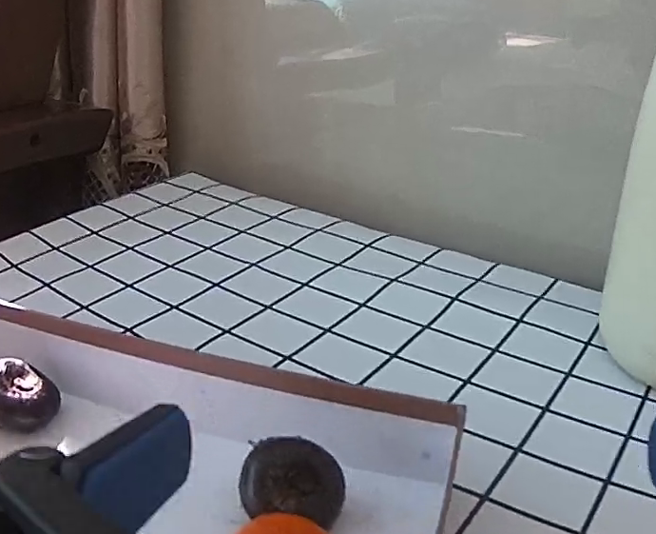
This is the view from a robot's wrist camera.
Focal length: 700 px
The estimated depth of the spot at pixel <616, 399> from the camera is 364 millimetres.
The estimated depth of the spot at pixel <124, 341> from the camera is 332 millimetres.
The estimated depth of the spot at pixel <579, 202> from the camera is 499 millimetres.
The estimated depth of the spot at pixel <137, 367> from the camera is 333 millimetres.
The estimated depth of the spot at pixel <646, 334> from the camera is 359 millimetres.
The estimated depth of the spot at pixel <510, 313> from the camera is 452 millimetres.
